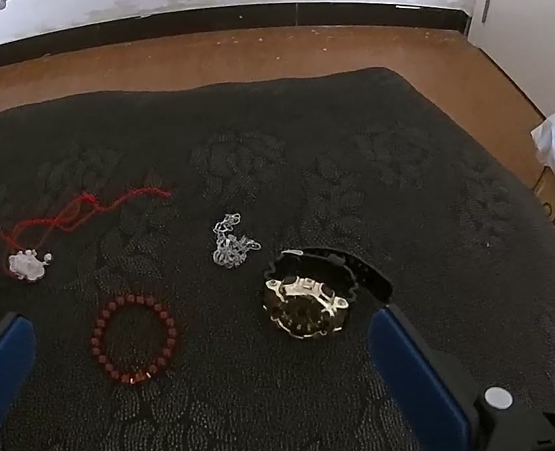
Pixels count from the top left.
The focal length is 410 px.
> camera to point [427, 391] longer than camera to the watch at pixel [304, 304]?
no
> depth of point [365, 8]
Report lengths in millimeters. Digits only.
1505
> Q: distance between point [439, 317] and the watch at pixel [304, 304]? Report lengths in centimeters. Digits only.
11.3
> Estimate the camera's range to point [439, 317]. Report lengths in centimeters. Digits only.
28.8
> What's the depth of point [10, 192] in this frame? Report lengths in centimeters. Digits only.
34.7
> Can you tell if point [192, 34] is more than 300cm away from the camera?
no
